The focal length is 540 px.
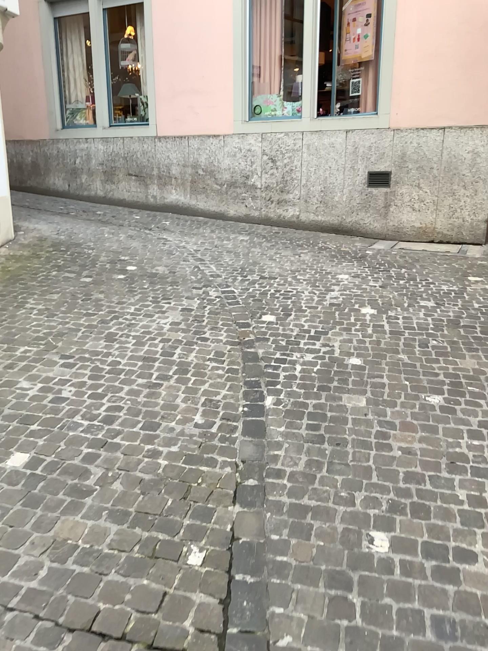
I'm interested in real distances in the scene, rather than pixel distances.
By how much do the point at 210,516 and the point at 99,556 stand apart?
0.43m

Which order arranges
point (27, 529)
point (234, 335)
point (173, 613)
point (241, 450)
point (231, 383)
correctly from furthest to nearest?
point (234, 335) > point (231, 383) > point (241, 450) > point (27, 529) > point (173, 613)

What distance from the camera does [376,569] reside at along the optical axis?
71.2 inches

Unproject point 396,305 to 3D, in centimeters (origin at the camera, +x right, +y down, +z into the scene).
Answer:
(120, -10, 423)

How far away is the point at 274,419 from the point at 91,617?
132 centimetres

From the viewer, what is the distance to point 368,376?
3156 mm

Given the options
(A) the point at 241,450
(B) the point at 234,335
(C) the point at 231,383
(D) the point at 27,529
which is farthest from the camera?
(B) the point at 234,335

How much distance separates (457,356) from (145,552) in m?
2.32

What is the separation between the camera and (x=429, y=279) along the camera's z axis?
4.78 m

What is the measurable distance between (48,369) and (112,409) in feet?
2.18

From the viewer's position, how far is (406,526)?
6.56ft

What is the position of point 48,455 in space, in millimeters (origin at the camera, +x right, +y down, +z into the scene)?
(-865, 608, 2412)

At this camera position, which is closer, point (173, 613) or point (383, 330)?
point (173, 613)

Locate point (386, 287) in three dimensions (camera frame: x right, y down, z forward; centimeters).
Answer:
(122, -26, 462)

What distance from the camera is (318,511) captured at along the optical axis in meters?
2.10

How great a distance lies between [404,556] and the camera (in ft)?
6.10

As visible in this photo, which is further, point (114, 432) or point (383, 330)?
point (383, 330)

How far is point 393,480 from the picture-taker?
88.6 inches

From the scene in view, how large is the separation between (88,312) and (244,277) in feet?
4.80

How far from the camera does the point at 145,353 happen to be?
3.46 metres

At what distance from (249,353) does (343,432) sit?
41.0 inches

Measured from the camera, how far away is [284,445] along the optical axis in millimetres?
2525

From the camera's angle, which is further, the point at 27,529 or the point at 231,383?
the point at 231,383
